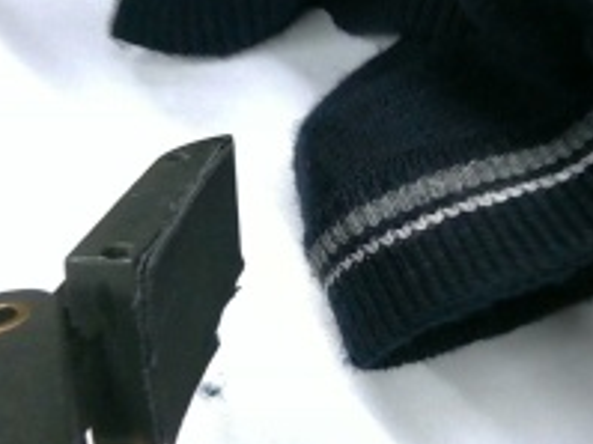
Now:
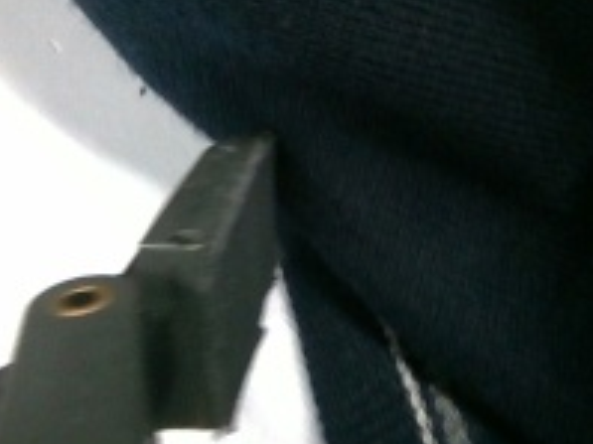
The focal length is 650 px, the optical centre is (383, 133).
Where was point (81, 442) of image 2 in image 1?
on the gripper
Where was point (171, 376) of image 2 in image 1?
on the gripper
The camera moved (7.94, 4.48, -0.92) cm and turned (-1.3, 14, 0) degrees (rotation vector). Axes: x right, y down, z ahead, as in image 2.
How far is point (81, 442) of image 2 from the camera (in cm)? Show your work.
Match in image 1: it moves with the camera, so can't triangulate
Estimated depth ~ 5.0 cm
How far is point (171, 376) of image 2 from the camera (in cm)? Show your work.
Match in image 1: it moves with the camera, so can't triangulate
Estimated depth ~ 6.5 cm
